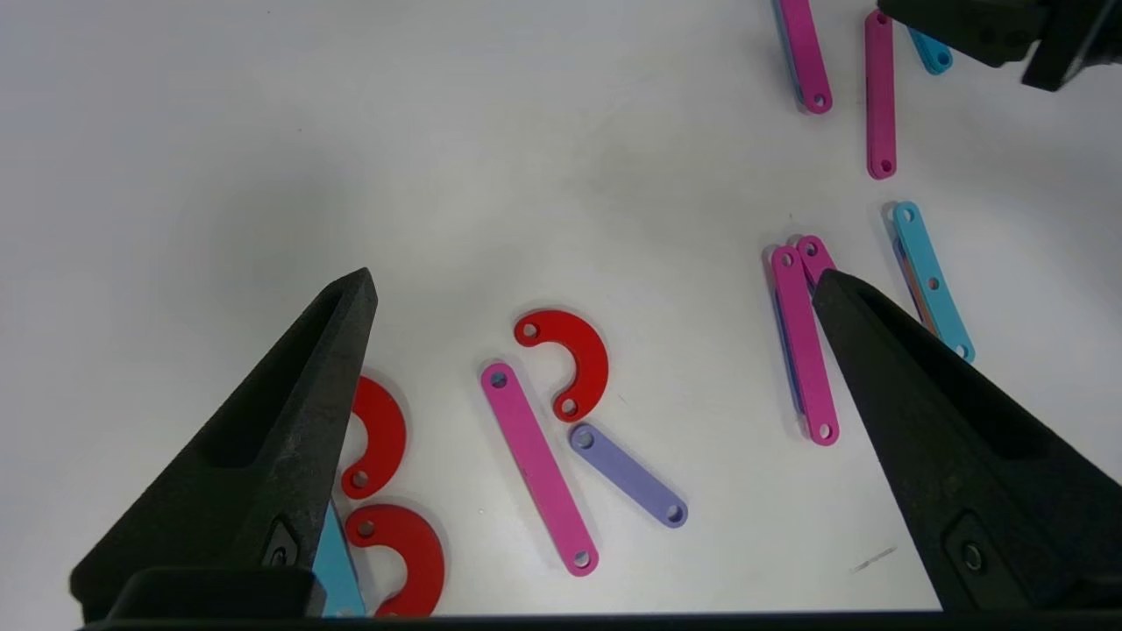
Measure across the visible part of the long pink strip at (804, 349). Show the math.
Real span ≈ 12.9 cm
Edge pixels: (785, 246), (823, 444)
Span in the image = √((823 − 785)² + (444 − 246)²) = 202 px
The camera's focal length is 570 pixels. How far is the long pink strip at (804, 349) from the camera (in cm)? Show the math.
Depth = focal length × real span ÷ span in the image = 570 × 12.9 ÷ 202 = 36.4 cm
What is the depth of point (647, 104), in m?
0.373
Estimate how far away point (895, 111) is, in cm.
40.9
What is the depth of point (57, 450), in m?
0.288
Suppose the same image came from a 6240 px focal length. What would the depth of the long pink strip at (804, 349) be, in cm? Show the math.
Depth = focal length × real span ÷ span in the image = 6240 × 12.9 ÷ 202 = 398.5 cm
